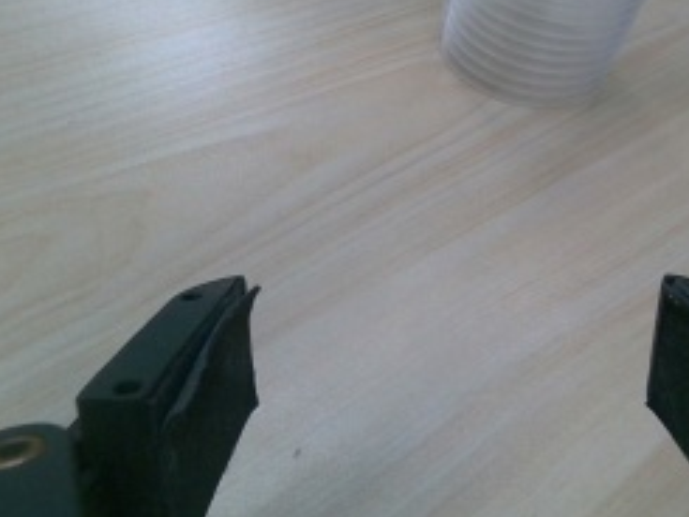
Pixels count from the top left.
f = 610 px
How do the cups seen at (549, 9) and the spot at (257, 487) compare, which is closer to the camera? The spot at (257, 487) sits closer.
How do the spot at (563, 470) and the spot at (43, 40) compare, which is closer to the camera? The spot at (563, 470) sits closer.
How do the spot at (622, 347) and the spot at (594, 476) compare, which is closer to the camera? The spot at (594, 476) sits closer.
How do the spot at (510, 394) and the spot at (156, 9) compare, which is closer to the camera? The spot at (510, 394) sits closer.
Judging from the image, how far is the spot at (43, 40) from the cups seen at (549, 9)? That's roughly 17.8 cm.
